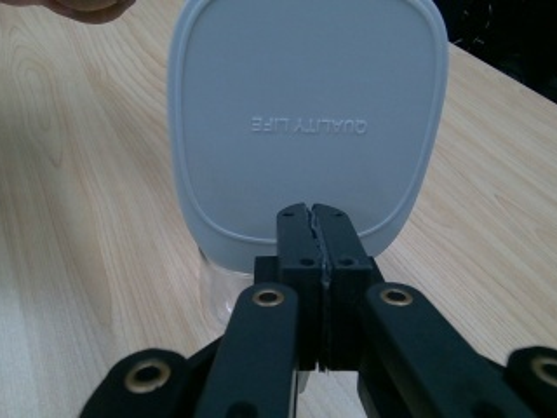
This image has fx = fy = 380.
the surface at (30, 157) depth beyond the lid at (305, 122): 18.3 cm
sensor-to-surface at (263, 121) distance: 10.3 cm
the lid at (305, 122)–the surface at (531, 317) distance: 22.0 cm
measured depth of the surface at (510, 220): 29.1 cm
